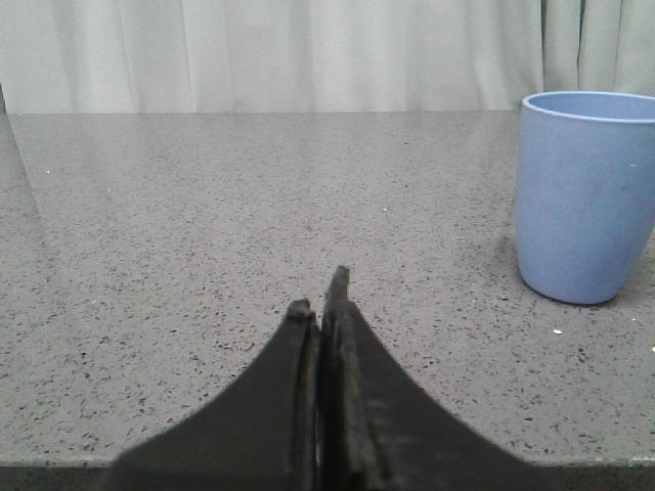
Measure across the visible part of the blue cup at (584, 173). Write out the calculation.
Real span ~ 12.1 cm
Opposite edges: (584, 91), (584, 304)
Apparent span = 304 - 91 = 213 px
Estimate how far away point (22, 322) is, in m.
0.273
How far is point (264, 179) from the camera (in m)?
0.487
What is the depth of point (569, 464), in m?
0.186
